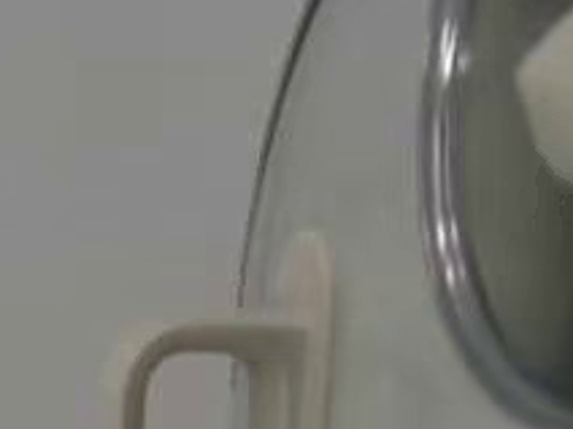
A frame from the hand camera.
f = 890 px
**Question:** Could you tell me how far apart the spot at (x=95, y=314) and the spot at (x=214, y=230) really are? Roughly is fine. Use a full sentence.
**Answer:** A straight line from the spot at (x=95, y=314) to the spot at (x=214, y=230) would be 3 inches long.

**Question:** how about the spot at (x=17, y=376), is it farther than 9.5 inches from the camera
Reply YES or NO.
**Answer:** YES

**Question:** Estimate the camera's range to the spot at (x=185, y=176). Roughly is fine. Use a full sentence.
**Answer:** The z-distance from the camera to the spot at (x=185, y=176) is 22 inches.

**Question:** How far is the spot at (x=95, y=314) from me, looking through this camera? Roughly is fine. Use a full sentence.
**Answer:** From the lens, the spot at (x=95, y=314) is about 21 inches away.

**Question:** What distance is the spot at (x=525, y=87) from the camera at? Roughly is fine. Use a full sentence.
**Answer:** In this image, the depth of the spot at (x=525, y=87) is roughly 14 inches.

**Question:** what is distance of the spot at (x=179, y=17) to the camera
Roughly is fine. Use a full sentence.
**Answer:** The camera sees the spot at (x=179, y=17) at a depth of 22 inches.

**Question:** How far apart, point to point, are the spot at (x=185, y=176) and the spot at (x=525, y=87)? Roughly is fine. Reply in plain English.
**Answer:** Straight-line distance, the spot at (x=185, y=176) to the spot at (x=525, y=87): 10 inches.

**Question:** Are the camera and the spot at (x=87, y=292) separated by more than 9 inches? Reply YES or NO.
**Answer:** YES

